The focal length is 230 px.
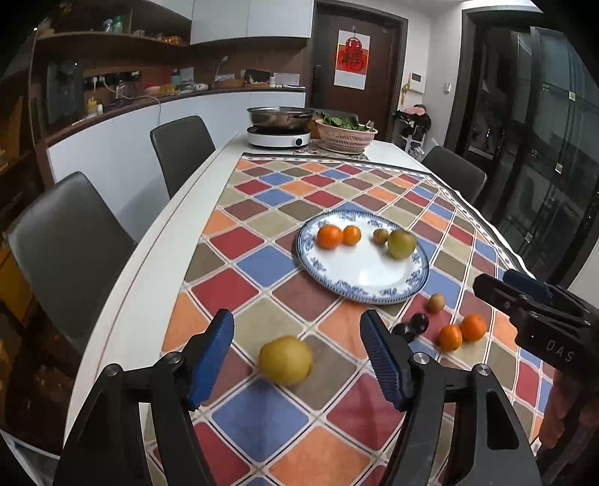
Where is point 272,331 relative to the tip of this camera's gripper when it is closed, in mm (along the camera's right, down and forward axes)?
(-27, 51, 117)

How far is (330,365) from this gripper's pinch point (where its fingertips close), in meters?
0.126

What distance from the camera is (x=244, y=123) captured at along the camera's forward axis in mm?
1711

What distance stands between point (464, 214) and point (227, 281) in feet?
2.109

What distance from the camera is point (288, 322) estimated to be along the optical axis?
258 mm

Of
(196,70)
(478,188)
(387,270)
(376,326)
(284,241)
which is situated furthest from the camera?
(196,70)

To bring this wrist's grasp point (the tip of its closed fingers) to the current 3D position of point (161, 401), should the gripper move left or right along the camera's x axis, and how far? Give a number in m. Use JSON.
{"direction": "left", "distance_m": 0.041}

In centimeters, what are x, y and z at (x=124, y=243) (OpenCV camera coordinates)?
(-57.7, -3.5, 61.5)

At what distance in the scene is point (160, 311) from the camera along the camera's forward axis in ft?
0.815

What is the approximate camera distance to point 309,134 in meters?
0.799

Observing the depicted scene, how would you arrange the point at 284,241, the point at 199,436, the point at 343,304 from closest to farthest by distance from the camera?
the point at 199,436, the point at 343,304, the point at 284,241

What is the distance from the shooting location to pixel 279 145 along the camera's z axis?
0.746 metres

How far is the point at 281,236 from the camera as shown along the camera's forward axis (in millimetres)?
381

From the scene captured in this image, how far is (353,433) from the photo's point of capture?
162 mm

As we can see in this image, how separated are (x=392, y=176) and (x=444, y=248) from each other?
1.204 feet

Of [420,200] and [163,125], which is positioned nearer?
[420,200]

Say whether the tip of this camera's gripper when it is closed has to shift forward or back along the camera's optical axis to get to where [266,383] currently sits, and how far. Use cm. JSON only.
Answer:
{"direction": "forward", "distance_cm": 7.0}

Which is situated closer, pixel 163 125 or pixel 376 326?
pixel 376 326

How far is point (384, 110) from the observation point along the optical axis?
1996 millimetres

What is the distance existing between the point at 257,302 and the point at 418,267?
0.249 metres

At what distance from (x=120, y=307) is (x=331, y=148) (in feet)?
2.700

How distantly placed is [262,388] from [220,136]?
205.7 cm

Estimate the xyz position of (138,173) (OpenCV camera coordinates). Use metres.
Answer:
(-0.796, -0.408, 0.907)

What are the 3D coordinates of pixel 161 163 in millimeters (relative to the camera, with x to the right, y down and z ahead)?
(-464, -309, 644)

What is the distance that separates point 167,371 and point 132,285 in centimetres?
28.7

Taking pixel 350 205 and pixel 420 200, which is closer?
pixel 350 205

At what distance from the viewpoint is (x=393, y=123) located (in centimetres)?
196.3
